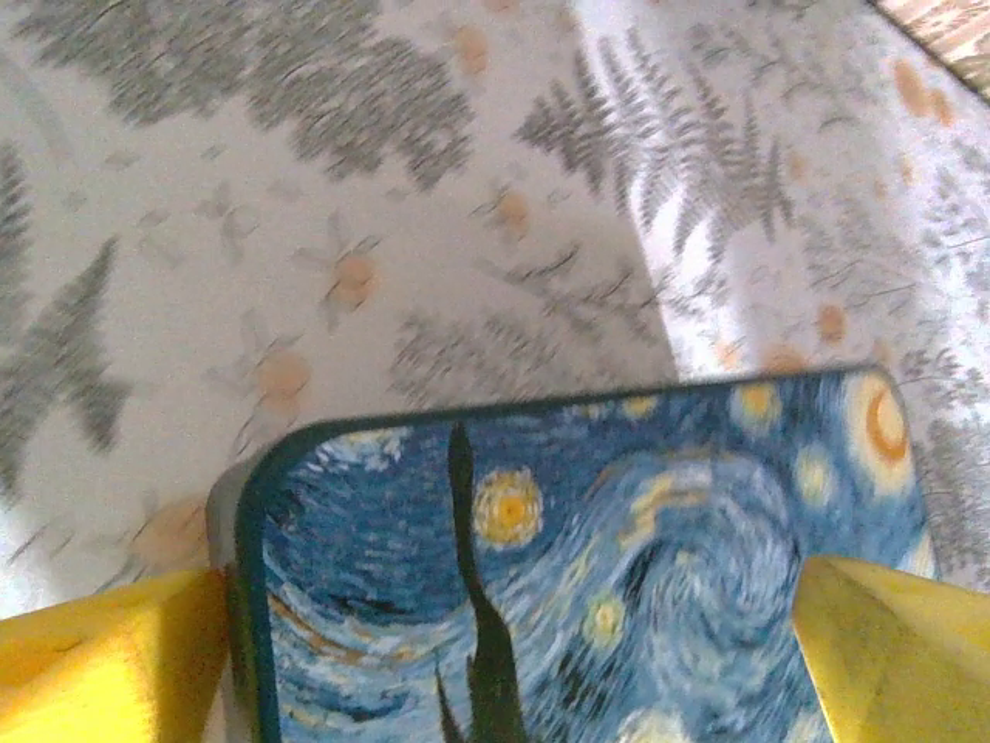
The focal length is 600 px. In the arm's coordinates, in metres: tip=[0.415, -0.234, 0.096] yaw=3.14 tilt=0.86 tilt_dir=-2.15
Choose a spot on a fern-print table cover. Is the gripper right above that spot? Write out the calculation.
Fern-print table cover: pixel (286, 215)
Going straight down, the gripper lands at: (496, 590)
Error right in the image ~ -0.023 m
Error up in the image ~ 0.093 m
Image right, in the arm's axes = (cos(yaw), sin(yaw)) = (cos(3.14), sin(3.14)) = (-1.000, 0.002)
Image up, in the arm's axes = (-sin(yaw), cos(yaw)) = (-0.002, -1.000)
Move = error right * image right + error up * image up = -0.023 * (-1.000, 0.002) + 0.093 * (-0.002, -1.000) = (0.023, -0.093) m
New position = tip + move = (0.415, -0.234) + (0.023, -0.093) = (0.438, -0.327) m
Distance to move = sqrt(0.023**2 + (-0.093)**2) = 0.096 m
Lined up (within 0.02 m)? 0.096 >= 0.02, so no
